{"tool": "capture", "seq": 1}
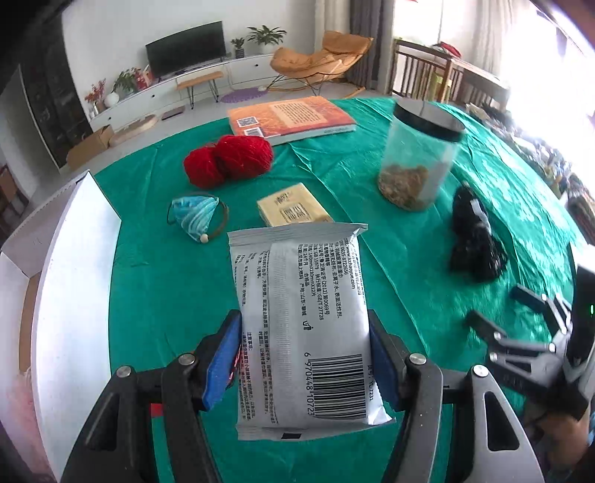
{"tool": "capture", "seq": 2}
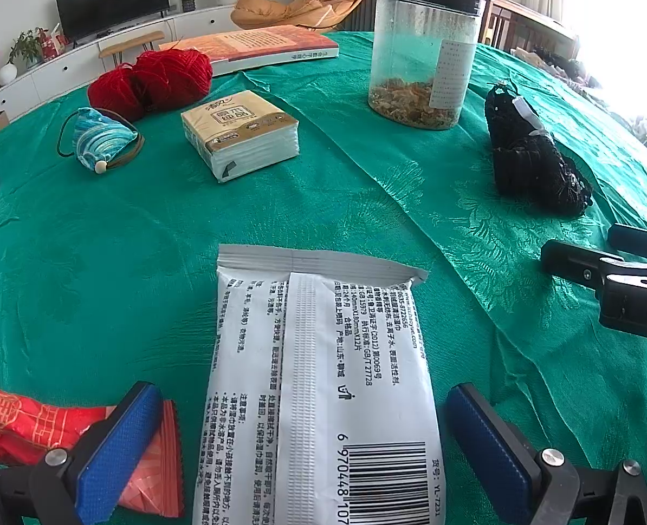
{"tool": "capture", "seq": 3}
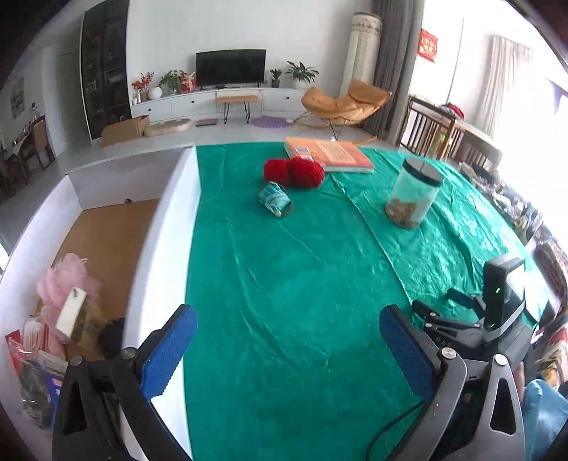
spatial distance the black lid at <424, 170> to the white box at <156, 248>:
40.5 cm
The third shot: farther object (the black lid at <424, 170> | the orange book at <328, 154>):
the orange book
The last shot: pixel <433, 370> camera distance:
5.5 cm
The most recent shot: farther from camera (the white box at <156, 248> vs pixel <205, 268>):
pixel <205, 268>
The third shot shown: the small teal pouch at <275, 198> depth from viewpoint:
35.8 cm
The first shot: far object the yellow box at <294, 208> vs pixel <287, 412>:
the yellow box at <294, 208>
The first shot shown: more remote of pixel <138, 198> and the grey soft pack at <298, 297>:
pixel <138, 198>
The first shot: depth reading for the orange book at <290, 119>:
34.6 cm
